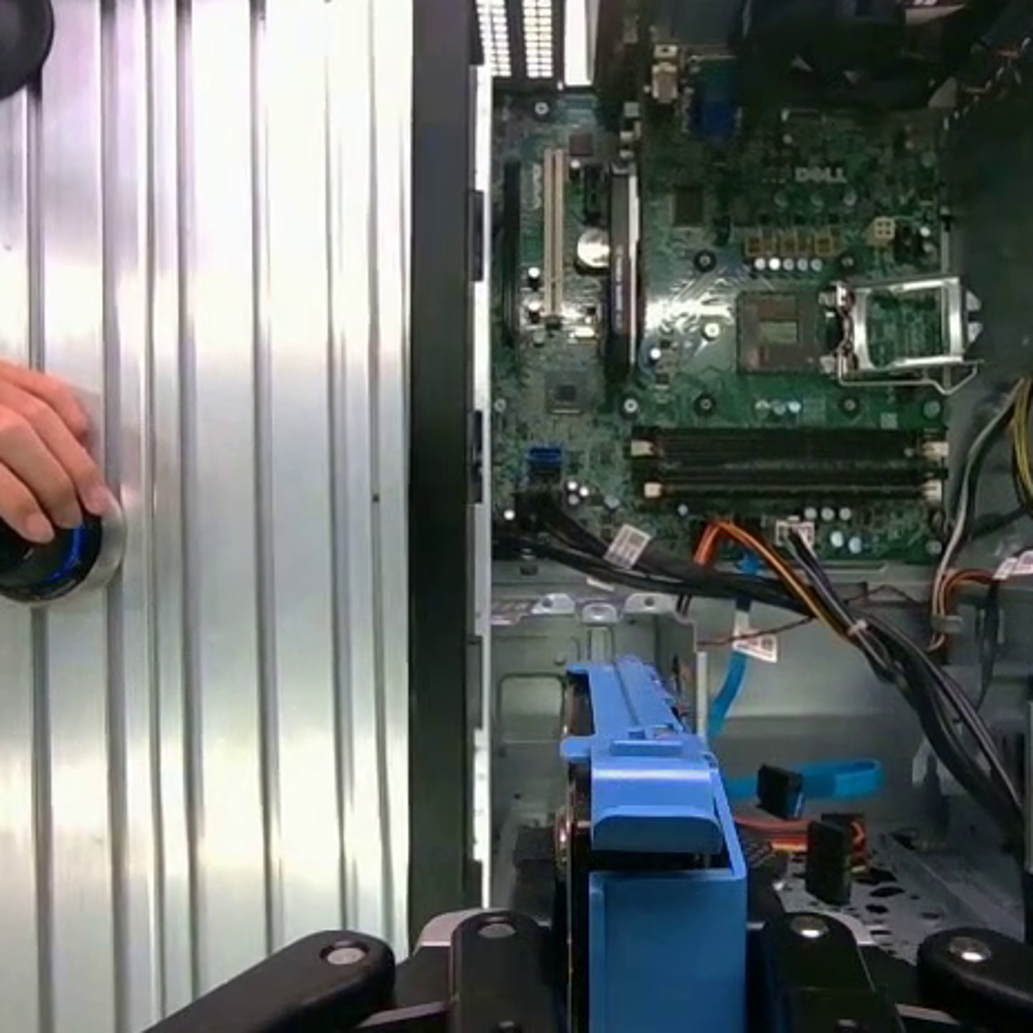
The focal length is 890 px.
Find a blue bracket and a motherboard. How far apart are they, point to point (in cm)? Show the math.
Blue bracket: at (665, 922), depth: about 11.8 cm
Motherboard: at (730, 317), depth: about 45.6 cm
Offset across the image: about 17.5 cm
Depth offset = 45.6 - 11.8 = 33.8 cm
Straight-line distance = sqrt(offset across the image^2 + depth offset^2) = sqrt(17.5^2 + 33.8^2) = 38.1 cm
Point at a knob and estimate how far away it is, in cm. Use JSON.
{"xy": [21, 570], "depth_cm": 41.7}
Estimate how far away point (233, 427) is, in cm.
46.9
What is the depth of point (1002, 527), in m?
0.455
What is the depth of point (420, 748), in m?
0.291
